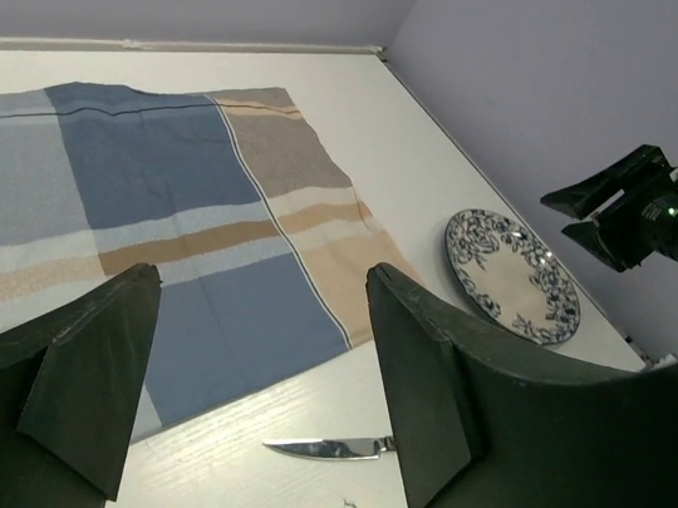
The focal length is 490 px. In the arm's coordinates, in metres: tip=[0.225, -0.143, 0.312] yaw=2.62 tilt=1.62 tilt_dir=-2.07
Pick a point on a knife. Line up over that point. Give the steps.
Knife: at (328, 448)
Going straight down, the gripper lands at: (129, 494)
Offset right in the image ≈ 0.167 m
Offset up in the image ≈ 0.053 m
Image right, in the arm's axes = (cos(yaw), sin(yaw)) = (cos(2.62), sin(2.62)) = (-0.867, 0.498)
Image up, in the arm's axes = (-sin(yaw), cos(yaw)) = (-0.498, -0.867)
Move = offset right × image right + offset up × image up = 0.167 × (-0.867, 0.498) + 0.053 × (-0.498, -0.867) = (-0.171, 0.037) m
Target = tip + move = (0.225, -0.143) + (-0.171, 0.037) = (0.054, -0.106) m
Distance to move = √((-0.171)² + 0.037²) = 0.175 m
Already lined up (within 0.02 m)? 0.175 ≥ 0.02, so no
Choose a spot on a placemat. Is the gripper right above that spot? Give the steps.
Placemat: at (129, 182)
Going straight down, the gripper lands at: (129, 494)
Offset right in the image ≈ -0.062 m
Offset up in the image ≈ 0.299 m
Image right, in the arm's axes = (cos(yaw), sin(yaw)) = (cos(2.62), sin(2.62)) = (-0.867, 0.498)
Image up, in the arm's axes = (-sin(yaw), cos(yaw)) = (-0.498, -0.867)
Move = offset right × image right + offset up × image up = -0.062 × (-0.867, 0.498) + 0.299 × (-0.498, -0.867) = (-0.095, -0.290) m
Target = tip + move = (0.225, -0.143) + (-0.095, -0.290) = (0.130, -0.433) m
Distance to move = √((-0.095)² + (-0.290)²) = 0.305 m
Lined up (within 0.02 m)? 0.305 ≥ 0.02, so no
